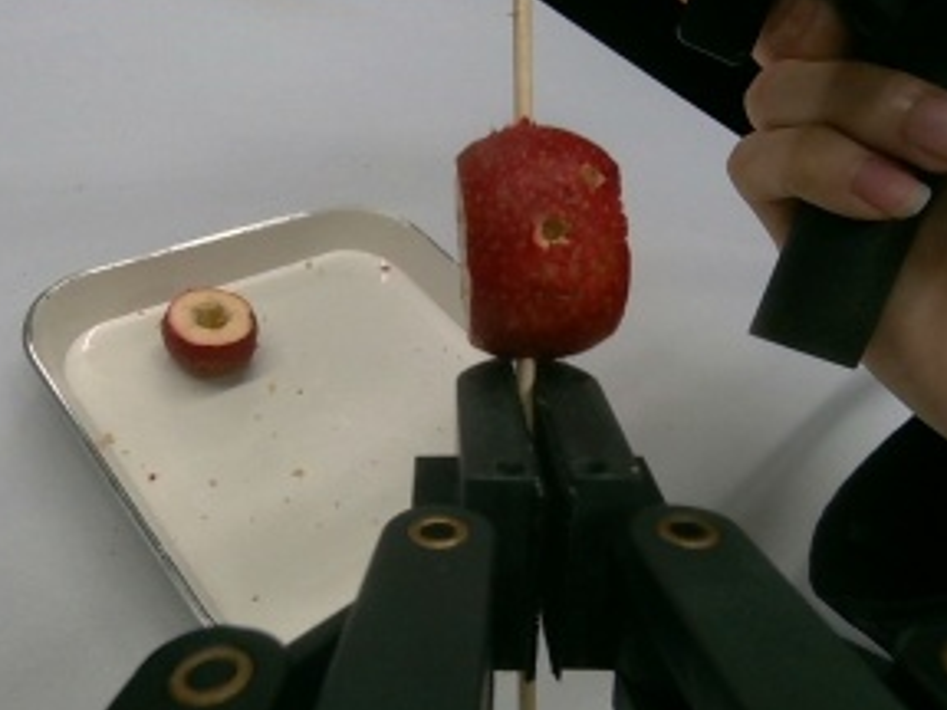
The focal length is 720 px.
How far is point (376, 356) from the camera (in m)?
0.259
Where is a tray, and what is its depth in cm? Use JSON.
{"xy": [254, 461], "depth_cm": 21.5}
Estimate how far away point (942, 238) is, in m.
0.160
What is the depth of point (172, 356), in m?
0.225
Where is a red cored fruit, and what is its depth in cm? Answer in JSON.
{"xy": [540, 215], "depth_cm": 8.7}
